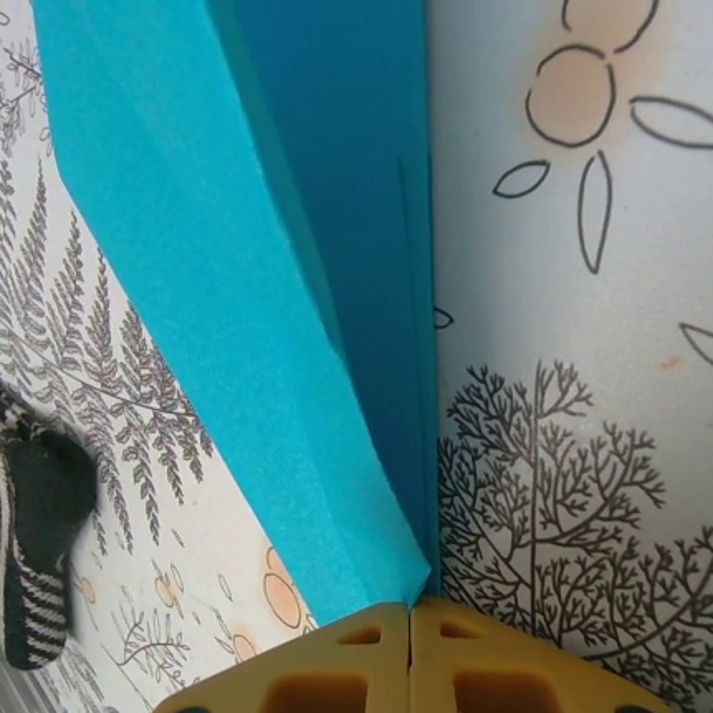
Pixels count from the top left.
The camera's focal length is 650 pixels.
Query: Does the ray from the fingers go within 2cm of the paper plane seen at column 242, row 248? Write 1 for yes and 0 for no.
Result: 0
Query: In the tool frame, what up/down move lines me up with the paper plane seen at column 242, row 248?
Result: up 50mm
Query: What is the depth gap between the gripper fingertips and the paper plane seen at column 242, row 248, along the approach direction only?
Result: 24mm
